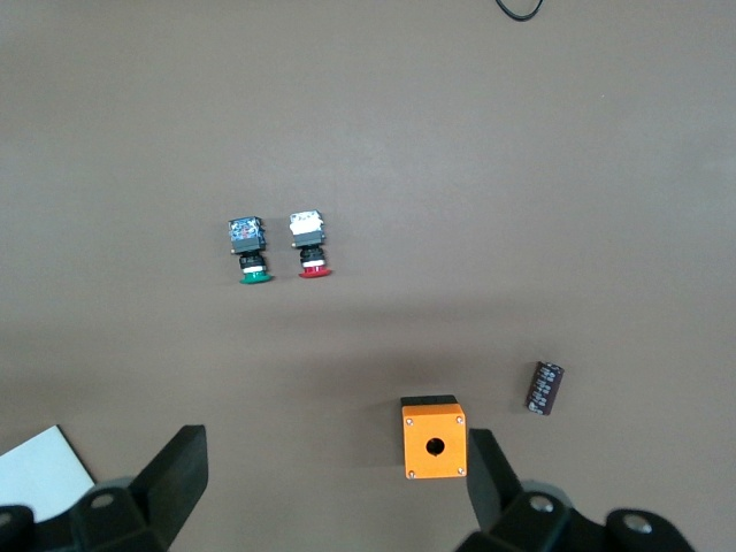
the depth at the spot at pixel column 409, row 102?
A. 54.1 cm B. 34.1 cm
A. 54.1 cm
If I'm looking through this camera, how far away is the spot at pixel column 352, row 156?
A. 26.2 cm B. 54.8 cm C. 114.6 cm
B. 54.8 cm
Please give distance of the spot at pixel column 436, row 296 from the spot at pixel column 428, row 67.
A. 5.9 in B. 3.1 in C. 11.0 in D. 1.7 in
C. 11.0 in
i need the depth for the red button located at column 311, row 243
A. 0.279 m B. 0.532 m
B. 0.532 m
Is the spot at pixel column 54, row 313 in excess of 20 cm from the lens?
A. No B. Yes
B. Yes
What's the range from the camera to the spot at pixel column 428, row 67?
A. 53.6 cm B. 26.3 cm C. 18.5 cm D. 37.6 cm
A. 53.6 cm
